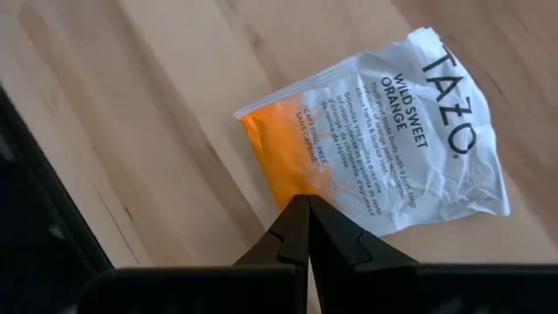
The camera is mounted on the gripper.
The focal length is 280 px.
**Question:** what is distance of point [469, 186] to the camera
[inches] Number only.
**Answer:** 3.2

**Question:** From where this photo was taken, how far away is point [386, 186]? [inches] Number only.
**Answer:** 3.5

**Question:** What's the camera's distance to point [137, 208]? [inches] Number only.
**Answer:** 4.8

**Question:** Can you tell how far point [359, 208] is from the camera? [inches] Number only.
**Answer:** 3.7

**Question:** Check whether the distance from the camera to point [36, 288] exceeds 2 in. Yes or no?
**Answer:** Yes.

**Question:** If you measured straight from point [137, 208] to point [68, 236] with a ruler, what would you get? [inches] Number only.
**Answer:** 1.8

**Question:** I need to know which is nearer the camera, point [68, 236] or point [205, 39].
**Answer:** point [205, 39]

